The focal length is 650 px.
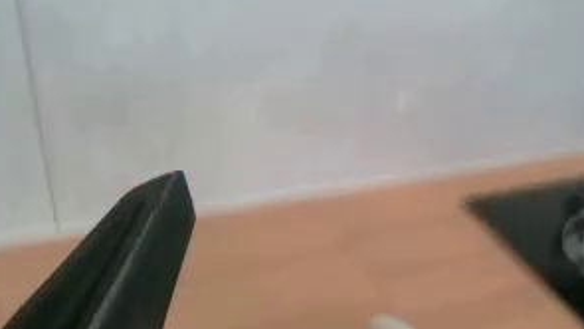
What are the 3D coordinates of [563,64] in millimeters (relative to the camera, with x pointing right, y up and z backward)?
(422, 157, -967)

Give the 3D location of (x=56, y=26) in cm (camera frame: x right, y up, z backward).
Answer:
(-22.7, 13.3, -67.9)

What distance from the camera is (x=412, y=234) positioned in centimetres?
83.8

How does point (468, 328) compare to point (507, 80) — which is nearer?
point (468, 328)

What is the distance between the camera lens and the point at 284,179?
2.884 feet

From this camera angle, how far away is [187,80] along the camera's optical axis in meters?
0.757

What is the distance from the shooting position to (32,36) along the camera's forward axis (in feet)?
2.213

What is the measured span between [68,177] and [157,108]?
0.127 m

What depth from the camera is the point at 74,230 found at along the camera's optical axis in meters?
0.777

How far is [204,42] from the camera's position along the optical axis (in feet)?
2.431

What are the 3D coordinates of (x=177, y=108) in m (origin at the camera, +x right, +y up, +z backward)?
(-0.128, 0.063, -0.770)

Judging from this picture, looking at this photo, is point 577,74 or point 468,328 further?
point 577,74

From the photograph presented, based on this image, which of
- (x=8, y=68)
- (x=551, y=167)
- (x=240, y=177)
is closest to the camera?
(x=8, y=68)

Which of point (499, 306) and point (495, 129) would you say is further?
point (495, 129)

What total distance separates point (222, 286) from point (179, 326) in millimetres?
78

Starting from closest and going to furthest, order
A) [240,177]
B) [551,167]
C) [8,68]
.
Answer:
[8,68] → [240,177] → [551,167]

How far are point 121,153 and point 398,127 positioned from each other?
375mm

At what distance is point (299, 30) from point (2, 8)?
0.304 m

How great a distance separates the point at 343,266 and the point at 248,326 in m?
0.156

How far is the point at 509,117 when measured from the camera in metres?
0.986

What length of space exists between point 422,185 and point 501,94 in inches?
7.25

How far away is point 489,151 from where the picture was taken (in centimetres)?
101.4

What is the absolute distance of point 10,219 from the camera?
76.6 cm
